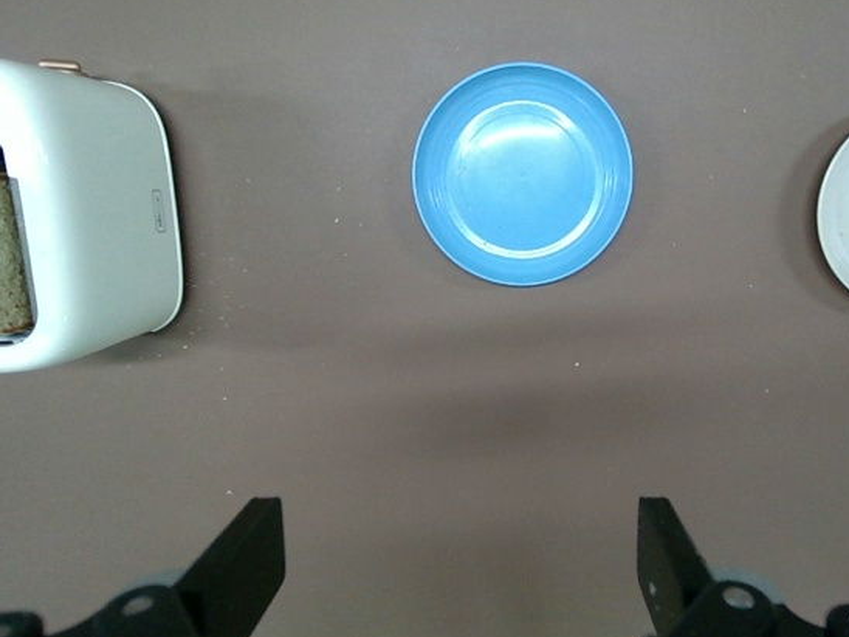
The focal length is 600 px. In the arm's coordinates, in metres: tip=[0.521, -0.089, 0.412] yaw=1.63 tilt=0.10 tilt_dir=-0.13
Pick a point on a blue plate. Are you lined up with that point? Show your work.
Blue plate: at (521, 158)
Going straight down, the gripper lands at: (497, 267)
Gap right in the picture ≈ 0.023 m
Gap up in the picture ≈ 0.100 m
Picture right, in the arm's axes = (cos(yaw), sin(yaw)) = (cos(1.63), sin(1.63)) = (-0.059, 0.998)
Picture up, in the arm's axes = (-sin(yaw), cos(yaw)) = (-0.998, -0.059)
Move = gap right * picture right + gap up * picture up = 0.023 * (-0.059, 0.998) + 0.100 * (-0.998, -0.059) = (-0.101, 0.017) m
Goal = tip + move = (0.521, -0.089) + (-0.101, 0.017) = (0.420, -0.072) m
Length of the move = sqrt((-0.101)^2 + 0.017^2) = 0.102 m
Lined up (within 0.02 m)? 0.102 >= 0.02, so no
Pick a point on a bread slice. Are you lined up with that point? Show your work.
Bread slice: at (16, 303)
Going straight down, the gripper lands at: (497, 267)
Gap right in the picture ≈ -0.336 m
Gap up in the picture ≈ 0.006 m (measured in the arm's xy plane; from this camera angle, the point appears below the landing spot)
Picture right, in the arm's axes = (cos(yaw), sin(yaw)) = (cos(1.63), sin(1.63)) = (-0.059, 0.998)
Picture up, in the arm's axes = (-sin(yaw), cos(yaw)) = (-0.998, -0.059)
Move = gap right * picture right + gap up * picture up = -0.336 * (-0.059, 0.998) + 0.006 * (-0.998, -0.059) = (0.014, -0.336) m
Goal = tip + move = (0.521, -0.089) + (0.014, -0.336) = (0.535, -0.425) m
Length of the move = sqrt(0.014^2 + (-0.336)^2) = 0.336 m
Lined up (within 0.02 m)? 0.336 >= 0.02, so no
